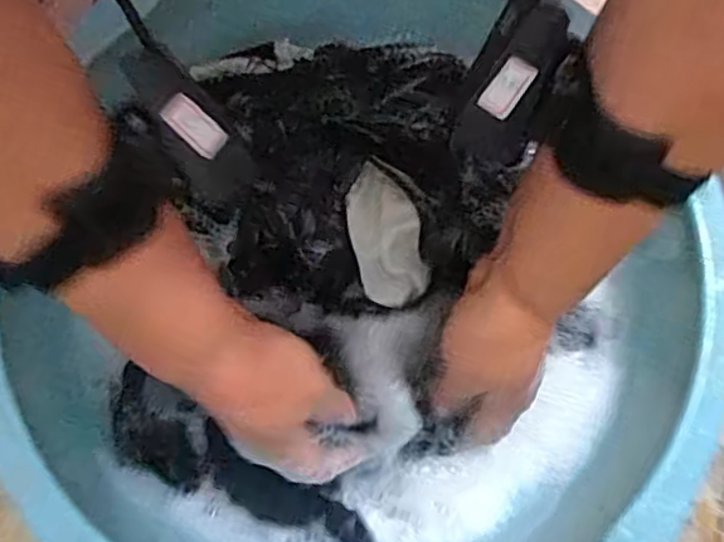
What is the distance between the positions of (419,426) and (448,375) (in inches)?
1.72

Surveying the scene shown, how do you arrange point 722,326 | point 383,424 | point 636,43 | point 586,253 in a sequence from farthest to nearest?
point 383,424 > point 722,326 > point 586,253 > point 636,43

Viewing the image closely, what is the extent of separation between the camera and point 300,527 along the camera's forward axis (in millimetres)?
444

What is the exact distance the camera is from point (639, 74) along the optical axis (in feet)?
0.895

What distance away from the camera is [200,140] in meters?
0.298

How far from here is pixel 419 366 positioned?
0.444 metres

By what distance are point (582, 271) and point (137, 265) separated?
0.650 ft

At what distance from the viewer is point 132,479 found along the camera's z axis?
0.425m

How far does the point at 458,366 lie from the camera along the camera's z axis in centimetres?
39.2

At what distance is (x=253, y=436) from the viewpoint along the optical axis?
0.351 meters

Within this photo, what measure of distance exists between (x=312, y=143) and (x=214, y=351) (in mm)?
150

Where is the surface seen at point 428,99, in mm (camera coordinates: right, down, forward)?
(39, -100, 421)

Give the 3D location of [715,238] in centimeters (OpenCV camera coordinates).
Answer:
(19.0, -1.8, 39.1)

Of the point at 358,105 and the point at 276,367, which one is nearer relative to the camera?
the point at 276,367

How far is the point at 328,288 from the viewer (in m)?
0.436

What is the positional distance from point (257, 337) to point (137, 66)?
18.4 cm

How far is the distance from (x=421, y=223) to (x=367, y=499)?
175 mm

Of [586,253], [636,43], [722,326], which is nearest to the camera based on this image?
[636,43]

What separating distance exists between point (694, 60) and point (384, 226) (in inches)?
7.60

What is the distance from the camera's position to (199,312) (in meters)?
0.314

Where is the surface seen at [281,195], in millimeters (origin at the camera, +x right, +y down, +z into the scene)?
(-46, -43, 414)

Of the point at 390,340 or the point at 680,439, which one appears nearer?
the point at 680,439

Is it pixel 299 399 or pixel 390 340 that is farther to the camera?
pixel 390 340
